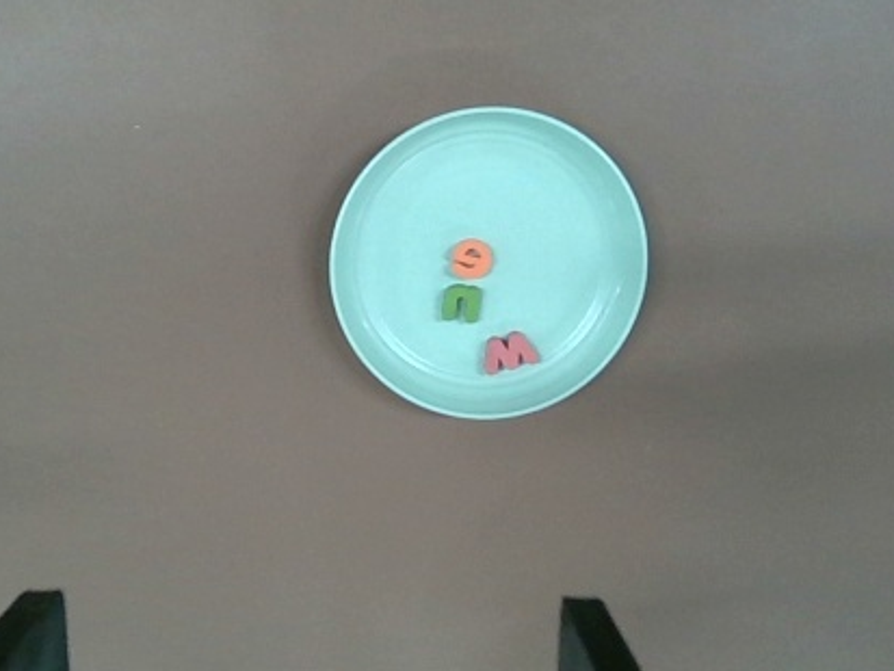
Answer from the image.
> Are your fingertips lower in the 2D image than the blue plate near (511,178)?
yes
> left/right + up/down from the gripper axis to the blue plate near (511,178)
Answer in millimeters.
right: 100, up: 100
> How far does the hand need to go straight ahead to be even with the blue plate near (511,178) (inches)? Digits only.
14.9
